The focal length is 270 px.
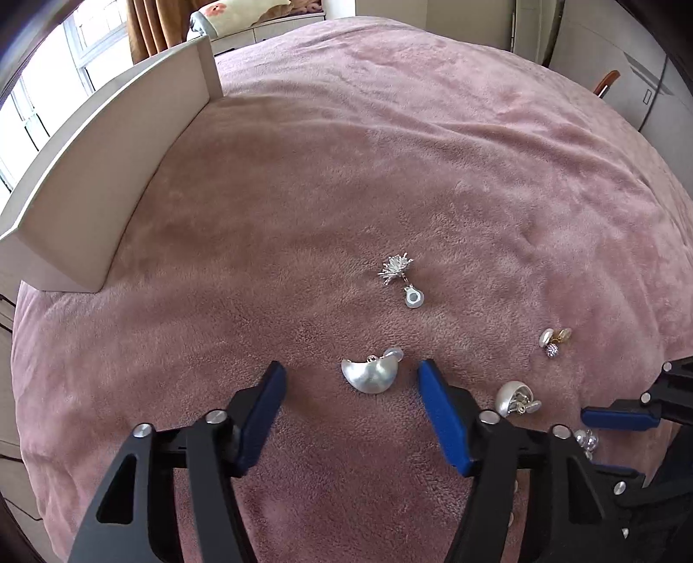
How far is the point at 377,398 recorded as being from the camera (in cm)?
11.2

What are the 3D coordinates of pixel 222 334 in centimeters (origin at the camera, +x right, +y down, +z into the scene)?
(-6.3, 1.8, 12.1)

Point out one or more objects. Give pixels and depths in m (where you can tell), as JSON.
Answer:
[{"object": "silver half-moon earring", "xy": [368, 376], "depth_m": 0.112}, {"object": "spiky silver earring", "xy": [396, 269], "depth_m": 0.135}, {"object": "pink plush blanket", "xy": [390, 152], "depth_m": 0.169}, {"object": "white open box", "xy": [100, 182]}]

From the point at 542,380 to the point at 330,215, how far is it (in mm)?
154

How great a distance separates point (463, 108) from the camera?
196 mm

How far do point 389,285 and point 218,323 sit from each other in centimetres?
8.9

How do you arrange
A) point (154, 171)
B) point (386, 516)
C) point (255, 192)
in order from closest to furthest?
point (386, 516) < point (255, 192) < point (154, 171)

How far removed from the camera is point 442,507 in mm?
89

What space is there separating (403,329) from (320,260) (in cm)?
5.5

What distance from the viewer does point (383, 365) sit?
0.114 m

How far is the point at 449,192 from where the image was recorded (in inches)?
6.13

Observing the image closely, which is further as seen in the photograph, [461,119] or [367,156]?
[461,119]

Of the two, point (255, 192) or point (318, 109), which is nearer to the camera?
point (255, 192)

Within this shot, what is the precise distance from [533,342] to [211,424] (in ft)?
0.512

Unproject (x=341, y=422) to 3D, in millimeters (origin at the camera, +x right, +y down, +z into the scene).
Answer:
(-3, 54, 107)

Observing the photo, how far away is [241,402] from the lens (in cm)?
8.1

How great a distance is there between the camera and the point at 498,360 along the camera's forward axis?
4.69 inches

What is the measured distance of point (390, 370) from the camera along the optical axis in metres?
0.114
